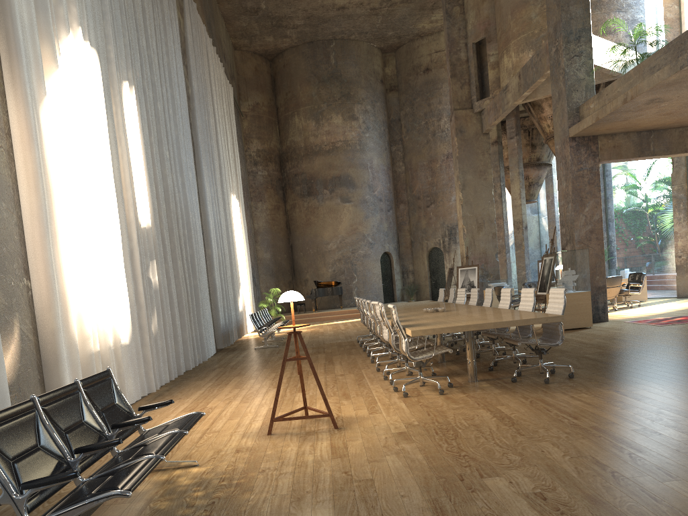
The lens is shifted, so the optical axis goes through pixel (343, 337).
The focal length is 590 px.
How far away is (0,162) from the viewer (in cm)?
506

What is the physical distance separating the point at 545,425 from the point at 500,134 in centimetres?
1736

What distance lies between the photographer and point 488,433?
15.5 feet

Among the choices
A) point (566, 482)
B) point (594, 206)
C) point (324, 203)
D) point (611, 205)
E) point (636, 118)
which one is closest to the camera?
point (566, 482)

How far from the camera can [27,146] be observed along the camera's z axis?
17.3ft

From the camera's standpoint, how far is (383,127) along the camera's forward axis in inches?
1029

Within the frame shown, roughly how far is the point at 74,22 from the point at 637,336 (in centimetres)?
905

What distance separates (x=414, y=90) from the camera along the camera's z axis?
25870mm

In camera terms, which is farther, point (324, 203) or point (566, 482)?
point (324, 203)

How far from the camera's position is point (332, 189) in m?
25.2

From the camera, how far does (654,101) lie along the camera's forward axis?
993cm

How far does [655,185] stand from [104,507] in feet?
125

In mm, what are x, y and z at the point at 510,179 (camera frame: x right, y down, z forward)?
(5178, -4924, 18311)

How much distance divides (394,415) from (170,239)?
6.07m

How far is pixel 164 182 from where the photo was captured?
9968 millimetres

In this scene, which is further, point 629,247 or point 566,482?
point 629,247

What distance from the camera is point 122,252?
745 cm

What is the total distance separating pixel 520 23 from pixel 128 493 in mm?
16683

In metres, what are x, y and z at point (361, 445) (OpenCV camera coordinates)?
(0.14, 0.86, 4.72)

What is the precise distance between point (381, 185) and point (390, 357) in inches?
711

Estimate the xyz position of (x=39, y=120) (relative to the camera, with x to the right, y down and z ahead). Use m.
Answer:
(-2.84, -2.03, 5.52)

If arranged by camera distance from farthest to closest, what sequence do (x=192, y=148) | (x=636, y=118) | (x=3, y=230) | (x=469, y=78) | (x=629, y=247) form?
(x=629, y=247), (x=469, y=78), (x=192, y=148), (x=636, y=118), (x=3, y=230)

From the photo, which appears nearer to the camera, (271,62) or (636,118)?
(636,118)
